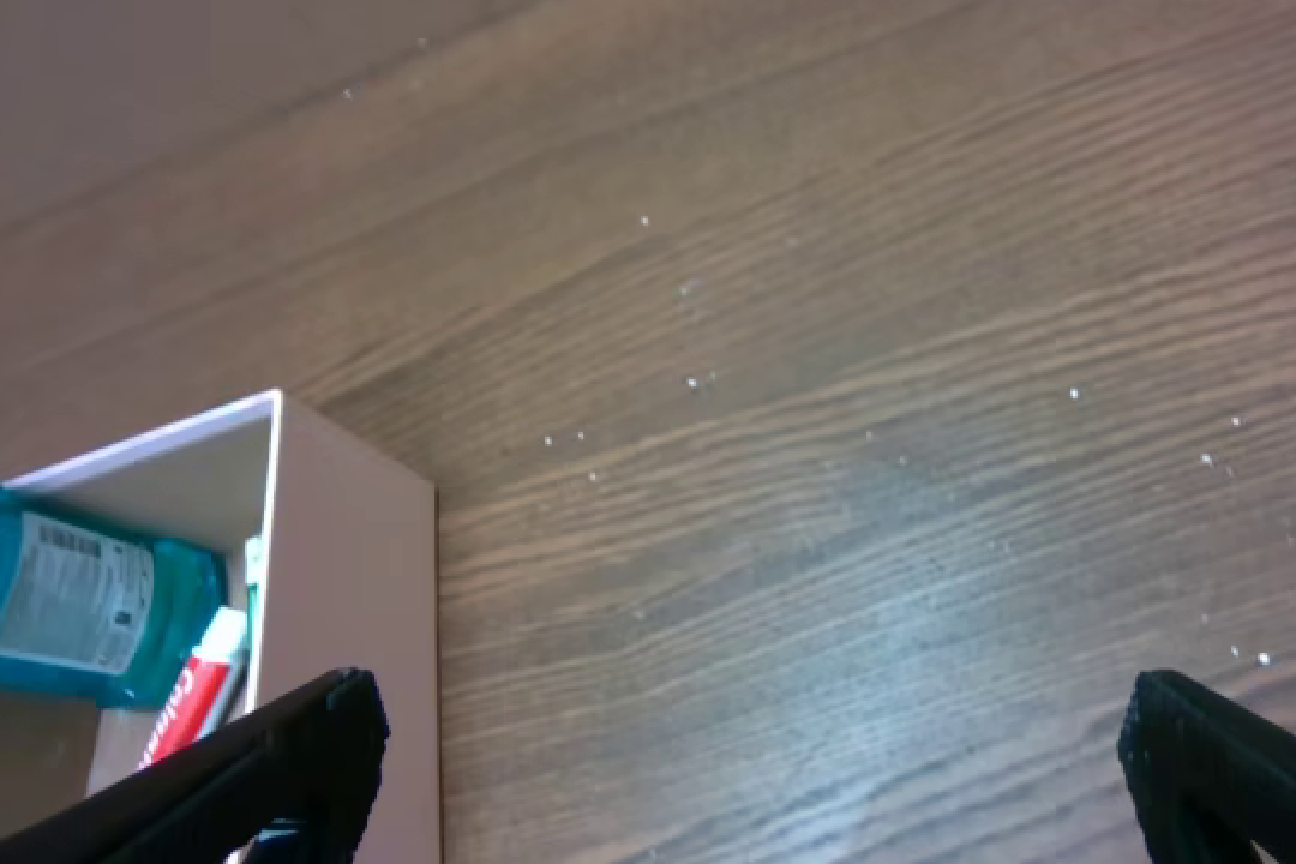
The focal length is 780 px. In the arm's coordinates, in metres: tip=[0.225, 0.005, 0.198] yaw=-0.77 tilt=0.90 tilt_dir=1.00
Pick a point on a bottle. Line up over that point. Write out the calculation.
Bottle: at (102, 596)
Going straight down, the gripper lands at: (882, 772)
Error right in the image ≈ -0.319 m
Error up in the image ≈ 0.065 m
Image right, in the arm's axes = (cos(yaw), sin(yaw)) = (cos(-0.77), sin(-0.77)) = (0.718, -0.696)
Image up, in the arm's axes = (-sin(yaw), cos(yaw)) = (0.696, 0.718)
Move = error right × image right + error up × image up = -0.319 × (0.718, -0.696) + 0.065 × (0.696, 0.718) = (-0.184, 0.269) m
Target = tip + move = (0.225, 0.005) + (-0.184, 0.269) = (0.041, 0.274) m
Length of the move = √((-0.184)² + 0.269²) = 0.326 m
Lined up already (within 0.02 m)? 0.326 ≥ 0.02, so no
